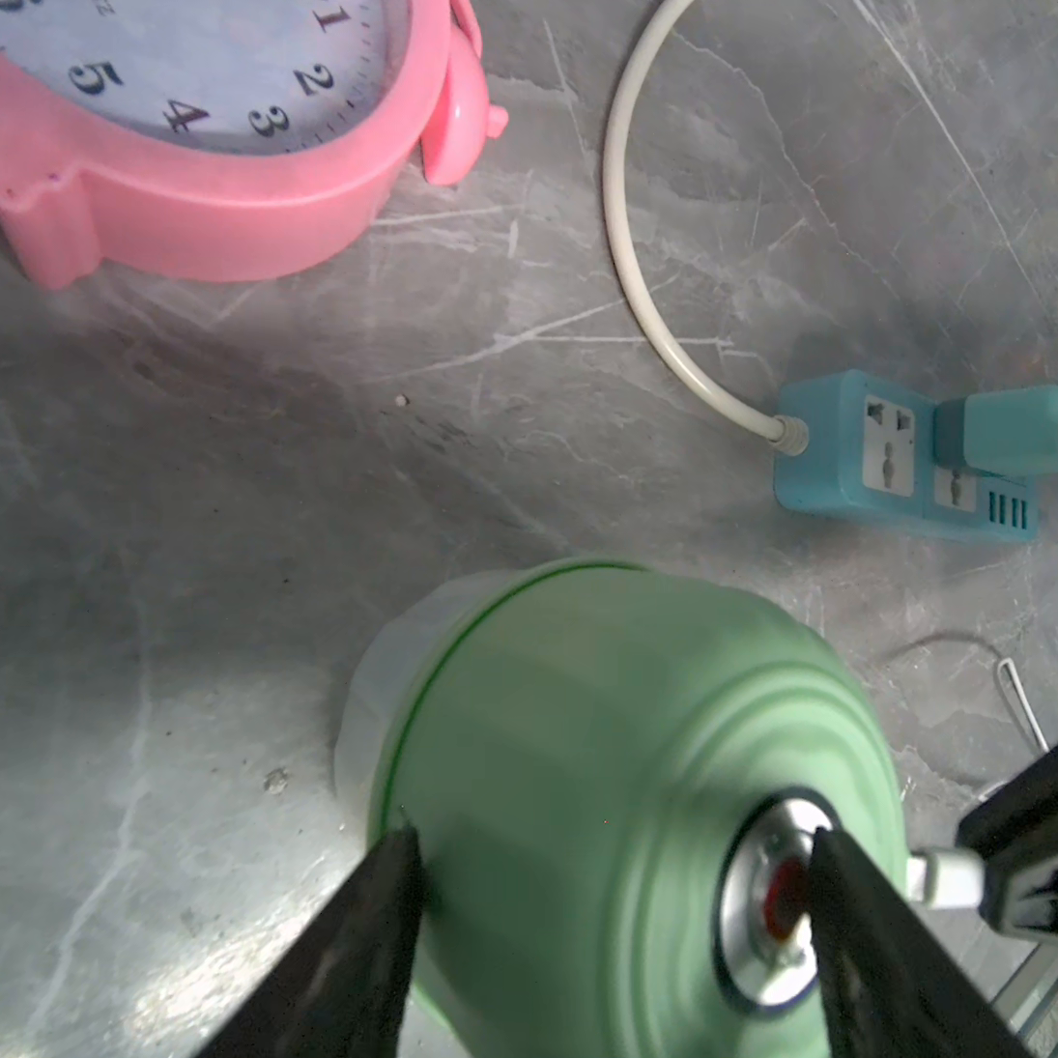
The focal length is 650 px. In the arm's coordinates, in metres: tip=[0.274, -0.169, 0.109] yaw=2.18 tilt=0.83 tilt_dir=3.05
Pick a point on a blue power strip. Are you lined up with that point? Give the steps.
Blue power strip: pixel (866, 474)
Spot straight below the gripper: (626, 862)
Gap right in the picture ~ 0.157 m
Gap up in the picture ~ 0.077 m
Picture right, in the arm's axes = (cos(yaw), sin(yaw)) = (cos(2.18), sin(2.18)) = (-0.572, 0.820)
Picture up, in the arm's axes = (-sin(yaw), cos(yaw)) = (-0.820, -0.572)
Move = gap right * picture right + gap up * picture up = 0.157 * (-0.572, 0.820) + 0.077 * (-0.820, -0.572) = (-0.153, 0.085) m
Goal = tip + move = (0.274, -0.169) + (-0.153, 0.085) = (0.121, -0.084) m
Distance to move = sqrt((-0.153)**2 + 0.085**2) = 0.175 m
Lined up (within 0.02 m)? 0.175 >= 0.02, so no
